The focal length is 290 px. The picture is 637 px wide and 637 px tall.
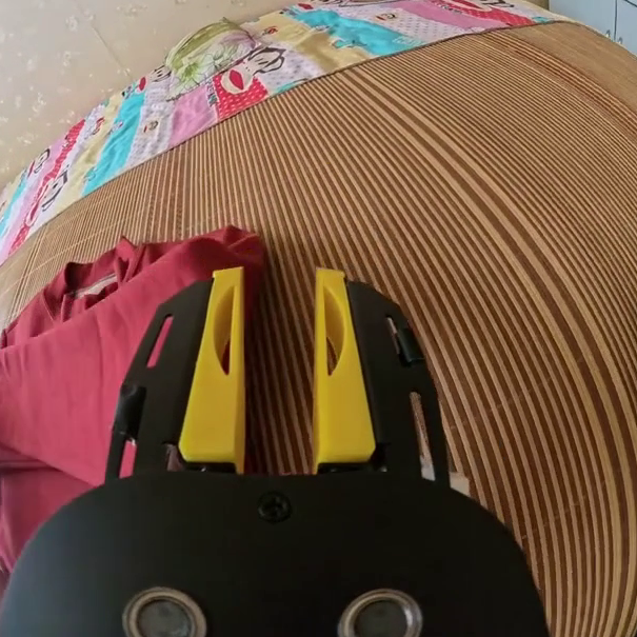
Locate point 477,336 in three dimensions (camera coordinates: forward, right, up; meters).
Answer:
(0.219, 0.126, -0.017)

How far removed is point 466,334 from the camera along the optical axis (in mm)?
221

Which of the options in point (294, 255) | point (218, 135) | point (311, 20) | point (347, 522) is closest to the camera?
point (347, 522)

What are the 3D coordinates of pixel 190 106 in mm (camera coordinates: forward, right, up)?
(579, -318, 540)

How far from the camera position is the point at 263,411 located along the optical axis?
0.24m

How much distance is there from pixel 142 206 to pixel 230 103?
323 millimetres

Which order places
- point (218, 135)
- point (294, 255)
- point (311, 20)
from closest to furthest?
point (294, 255), point (218, 135), point (311, 20)

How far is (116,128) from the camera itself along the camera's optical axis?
66.3 centimetres

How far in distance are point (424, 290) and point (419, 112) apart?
27.5 centimetres

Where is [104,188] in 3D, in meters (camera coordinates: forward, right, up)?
(0.485, -0.460, 0.273)

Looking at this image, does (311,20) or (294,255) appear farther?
(311,20)

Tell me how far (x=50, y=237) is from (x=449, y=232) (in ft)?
2.53

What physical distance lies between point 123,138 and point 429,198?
0.83 m

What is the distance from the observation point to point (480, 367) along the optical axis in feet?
0.69

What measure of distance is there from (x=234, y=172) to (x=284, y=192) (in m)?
0.11

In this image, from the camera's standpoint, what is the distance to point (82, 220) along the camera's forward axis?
454mm

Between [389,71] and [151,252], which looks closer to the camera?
[151,252]

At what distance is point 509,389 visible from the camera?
19.8 centimetres

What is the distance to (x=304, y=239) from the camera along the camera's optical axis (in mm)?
296

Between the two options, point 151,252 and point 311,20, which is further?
point 311,20

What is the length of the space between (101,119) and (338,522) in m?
1.36

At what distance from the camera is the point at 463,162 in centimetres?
28.4

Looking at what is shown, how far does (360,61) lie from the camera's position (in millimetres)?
433
